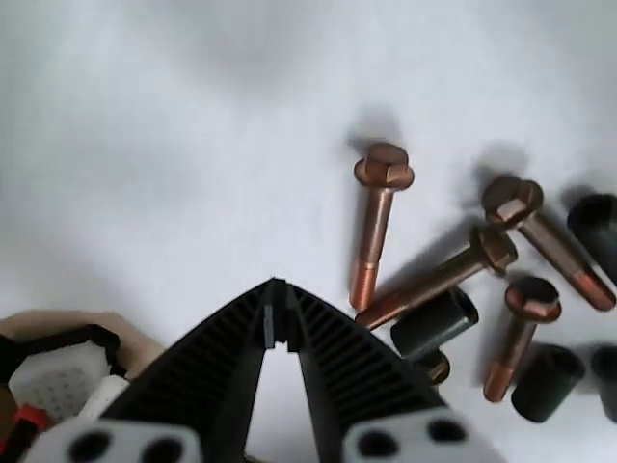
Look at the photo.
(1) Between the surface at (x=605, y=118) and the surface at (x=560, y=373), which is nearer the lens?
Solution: The surface at (x=605, y=118).
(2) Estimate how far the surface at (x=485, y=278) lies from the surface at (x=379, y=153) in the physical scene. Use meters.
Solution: 0.073 meters.
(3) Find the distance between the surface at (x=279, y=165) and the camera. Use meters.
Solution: 0.162 meters.
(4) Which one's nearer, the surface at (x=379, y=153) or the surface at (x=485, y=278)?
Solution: The surface at (x=379, y=153).
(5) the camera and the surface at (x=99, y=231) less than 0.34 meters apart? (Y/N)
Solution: Y.
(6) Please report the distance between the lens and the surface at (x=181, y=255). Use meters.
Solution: 0.189 meters.
